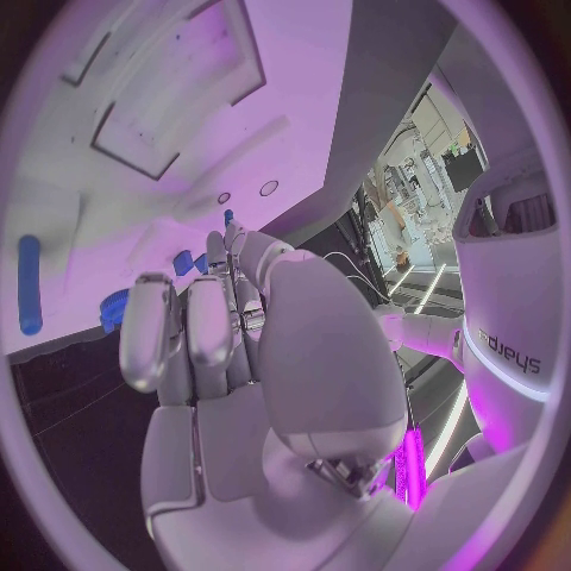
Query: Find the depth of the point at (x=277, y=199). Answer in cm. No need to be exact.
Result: Roughly 20 cm.
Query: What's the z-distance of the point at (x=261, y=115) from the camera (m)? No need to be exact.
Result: Roughly 0.08 m.
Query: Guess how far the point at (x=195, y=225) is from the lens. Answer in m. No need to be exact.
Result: Roughly 0.14 m.
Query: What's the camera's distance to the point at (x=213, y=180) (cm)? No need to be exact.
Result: Roughly 11 cm.
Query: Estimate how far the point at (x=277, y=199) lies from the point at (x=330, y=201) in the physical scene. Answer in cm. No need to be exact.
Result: Roughly 21 cm.
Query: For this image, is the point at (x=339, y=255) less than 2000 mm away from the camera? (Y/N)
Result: Y.
